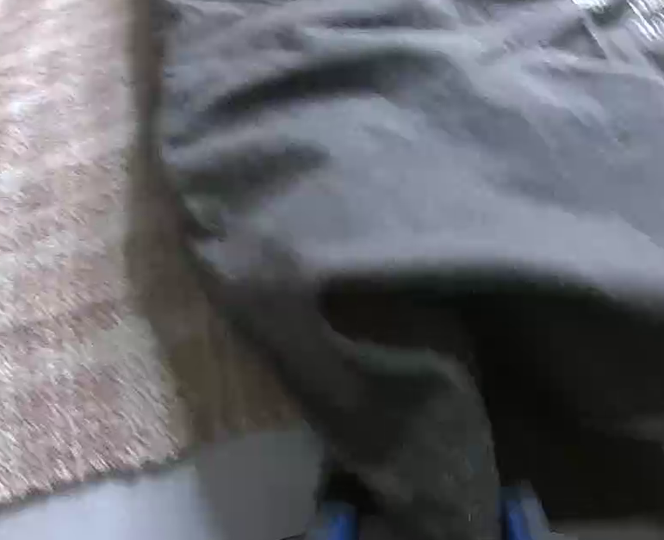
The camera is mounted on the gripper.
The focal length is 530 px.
Query: I'd like the distance from the camera to the spot at (x=620, y=493). In cm, please. Answer in JSON.
Result: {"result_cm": 11.0}
Query: Is the dark grey T-shirt near (x=484, y=115) more distant from the camera than 20cm? Answer in JSON.
Result: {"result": false}
Query: Camera distance of the spot at (x=607, y=337) (cm)? Answer in JSON.
Result: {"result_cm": 10.0}
Query: The spot at (x=167, y=141) is how far from the camera (cm)? Answer in JSON.
Result: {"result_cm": 13.8}
Query: Can you tell how far the spot at (x=431, y=510) is from the camera (cm)? Answer in JSON.
Result: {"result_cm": 9.7}
Query: What is the true 3D distance from the dark grey T-shirt near (x=484, y=115) to the spot at (x=607, y=337) (cm)? Answer in JSON.
Result: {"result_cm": 6.5}
